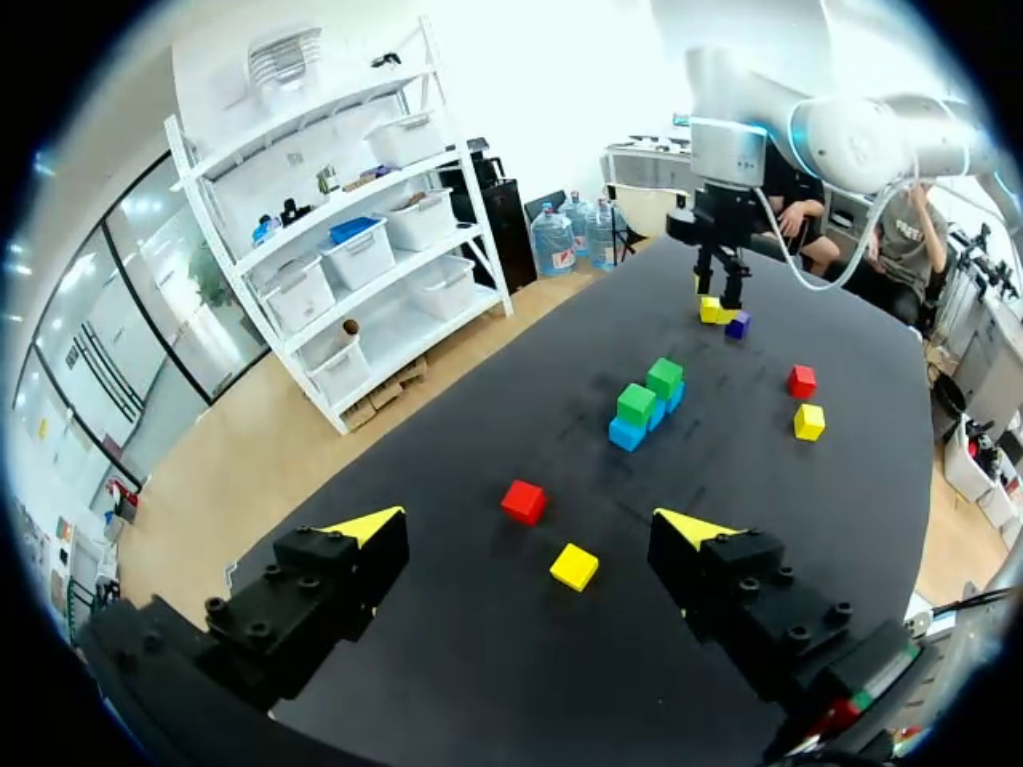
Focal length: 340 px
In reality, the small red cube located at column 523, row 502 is 3.8 cm wide.
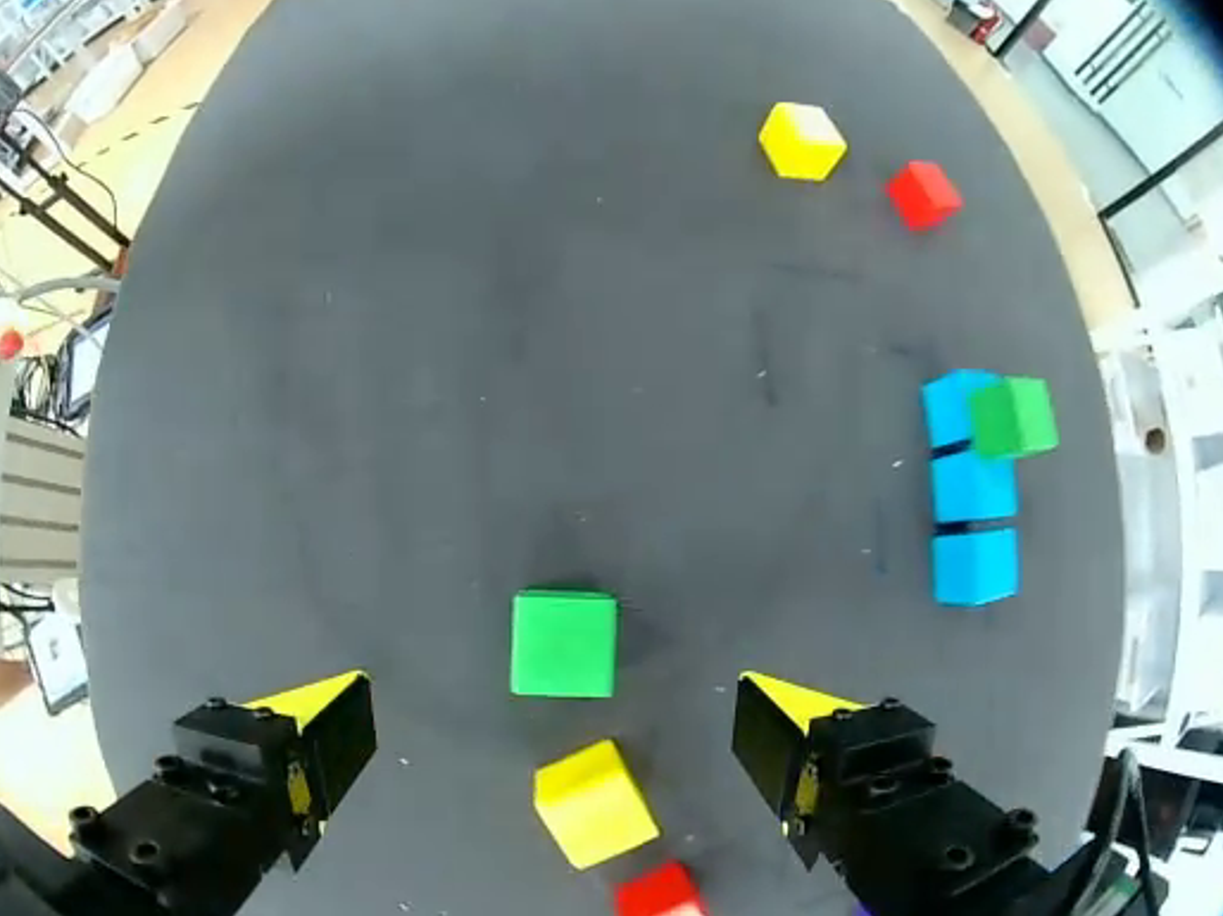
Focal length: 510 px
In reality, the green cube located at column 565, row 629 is 3.0 cm wide.
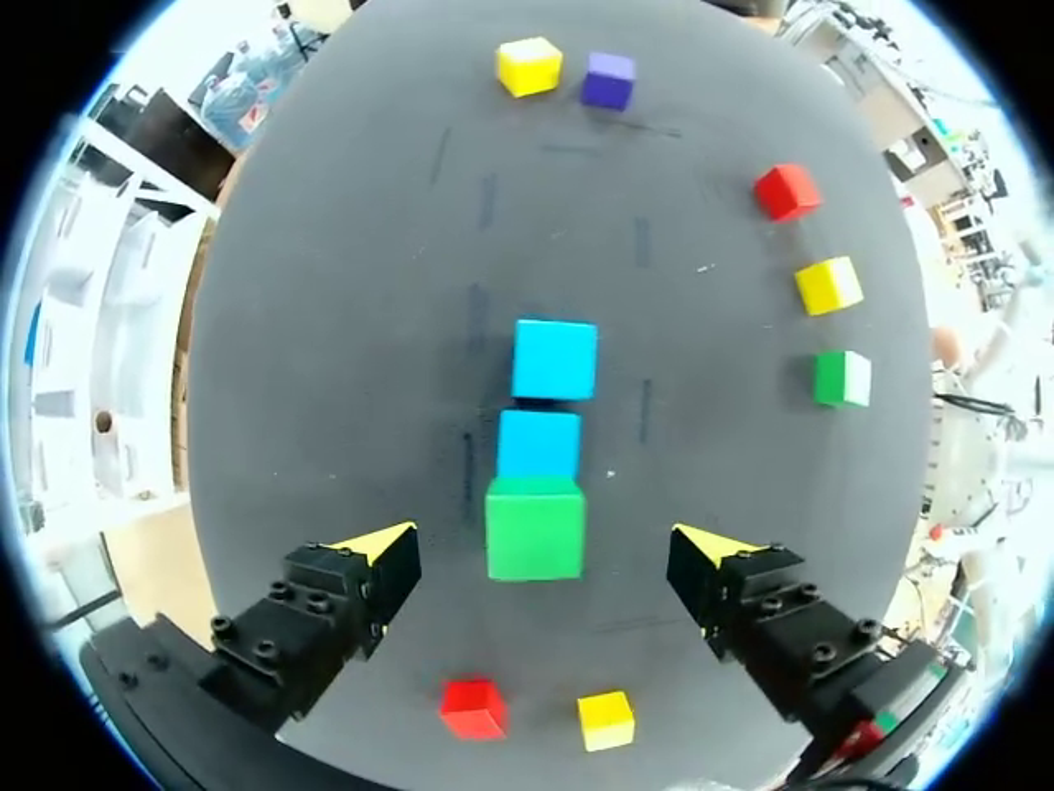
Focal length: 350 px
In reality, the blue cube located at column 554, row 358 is 3.1 cm wide.
